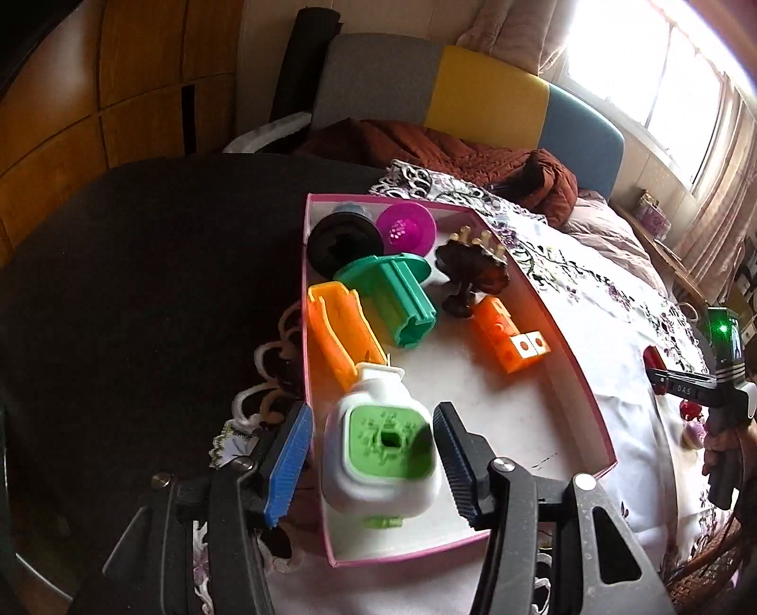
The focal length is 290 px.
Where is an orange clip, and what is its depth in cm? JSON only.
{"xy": [343, 331], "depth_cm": 16.8}
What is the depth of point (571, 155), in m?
0.699
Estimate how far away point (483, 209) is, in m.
0.391
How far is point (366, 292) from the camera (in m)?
0.205
